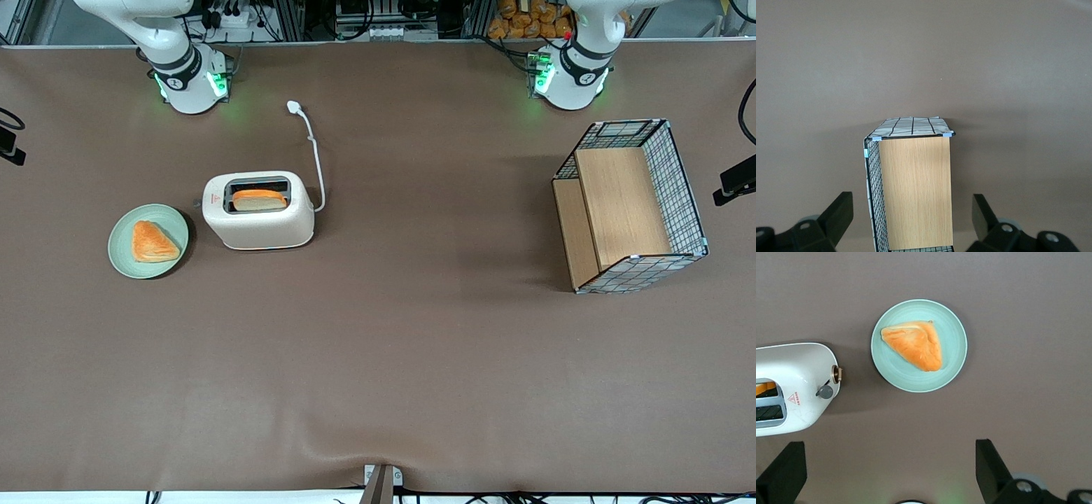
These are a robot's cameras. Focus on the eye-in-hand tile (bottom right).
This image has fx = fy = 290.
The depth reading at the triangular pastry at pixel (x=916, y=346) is 57.9 cm.
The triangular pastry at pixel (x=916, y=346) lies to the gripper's right.
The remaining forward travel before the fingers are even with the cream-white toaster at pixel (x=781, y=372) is 31.7 cm.
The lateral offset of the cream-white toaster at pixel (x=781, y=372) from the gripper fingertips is 20.6 cm to the left.
